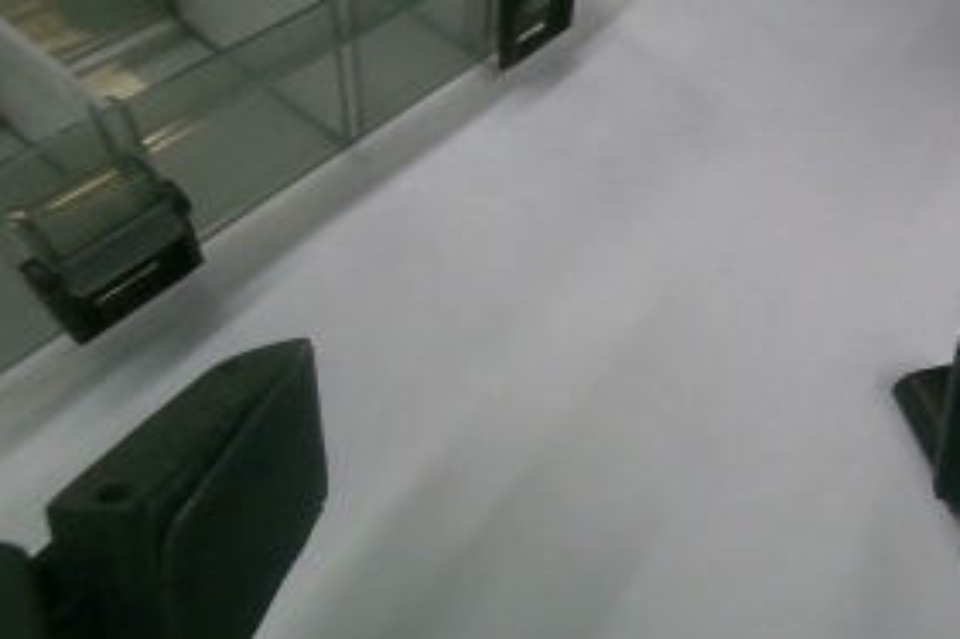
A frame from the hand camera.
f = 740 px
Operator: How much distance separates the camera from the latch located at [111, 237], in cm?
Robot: 12.1 cm
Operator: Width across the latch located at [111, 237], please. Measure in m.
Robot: 0.027 m
